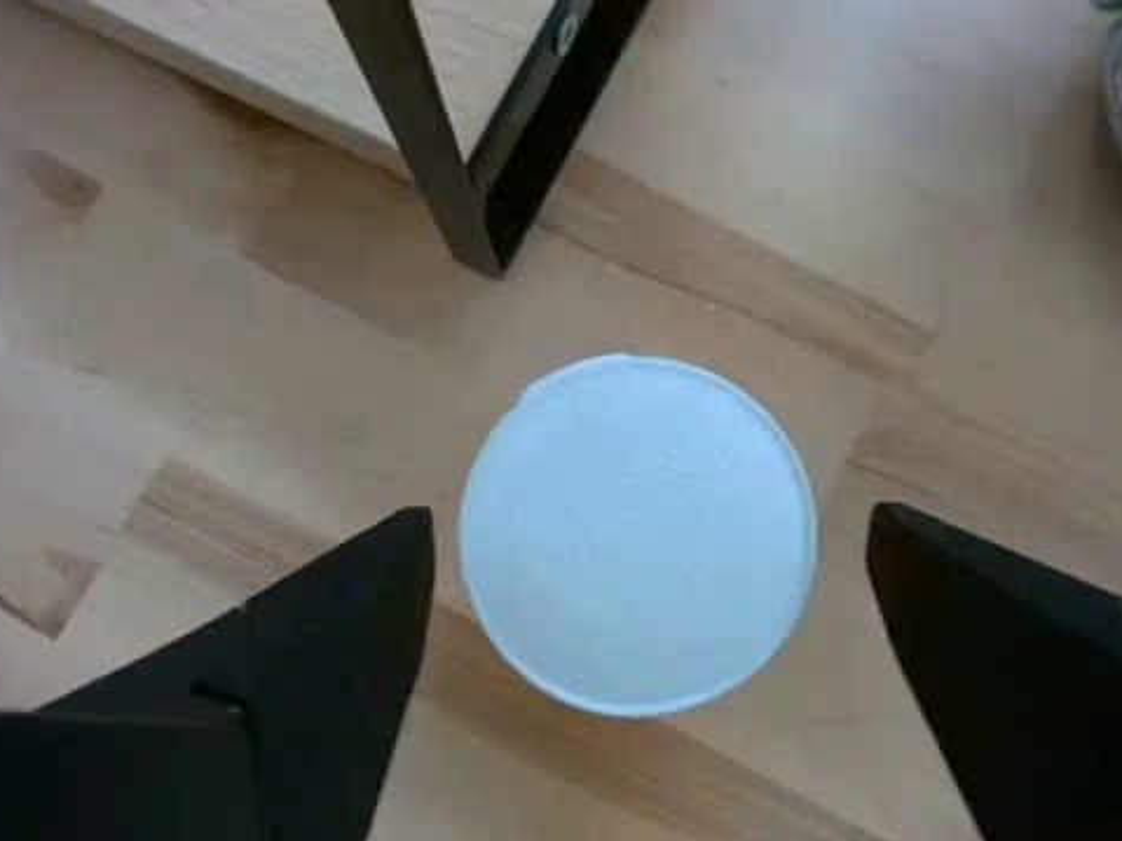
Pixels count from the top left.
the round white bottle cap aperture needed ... 5 centimetres
